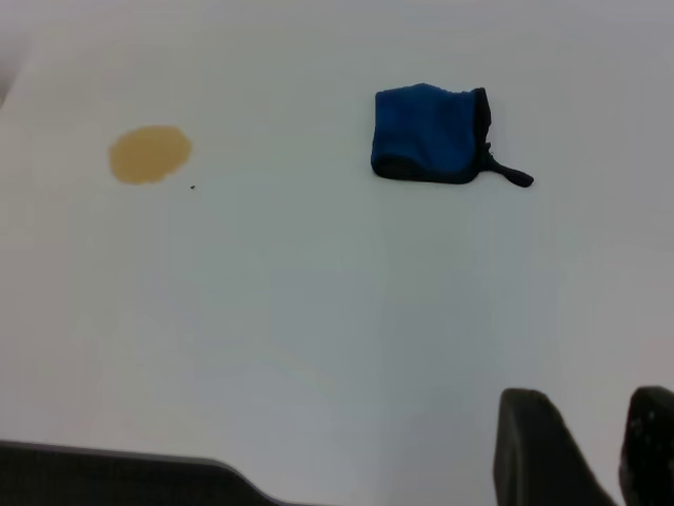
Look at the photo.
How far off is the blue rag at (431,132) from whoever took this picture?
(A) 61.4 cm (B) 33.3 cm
(A)
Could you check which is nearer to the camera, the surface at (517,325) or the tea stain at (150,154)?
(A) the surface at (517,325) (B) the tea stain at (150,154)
(A)
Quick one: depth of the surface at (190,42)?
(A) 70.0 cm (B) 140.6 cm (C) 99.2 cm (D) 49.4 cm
(A)
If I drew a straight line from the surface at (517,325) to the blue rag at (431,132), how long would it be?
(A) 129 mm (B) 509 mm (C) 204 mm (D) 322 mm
(C)
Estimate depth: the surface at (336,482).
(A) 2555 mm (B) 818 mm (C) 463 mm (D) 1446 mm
(C)
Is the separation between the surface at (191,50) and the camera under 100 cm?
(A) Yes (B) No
(A)
